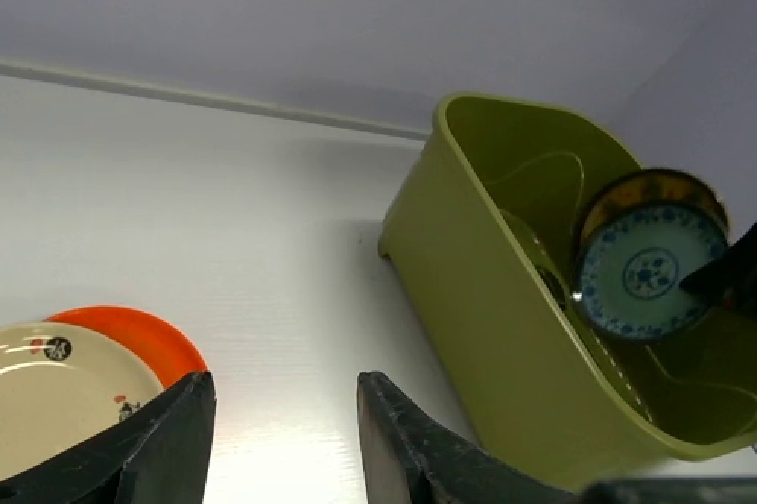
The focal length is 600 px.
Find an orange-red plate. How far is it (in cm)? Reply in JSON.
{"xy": [161, 346], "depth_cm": 42.7}
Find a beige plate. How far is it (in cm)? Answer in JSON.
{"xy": [23, 392], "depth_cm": 39.0}
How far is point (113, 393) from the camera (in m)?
0.413
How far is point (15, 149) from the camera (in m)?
0.525
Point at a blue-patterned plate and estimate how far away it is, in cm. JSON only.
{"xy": [634, 261], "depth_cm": 58.5}
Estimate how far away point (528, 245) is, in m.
0.707
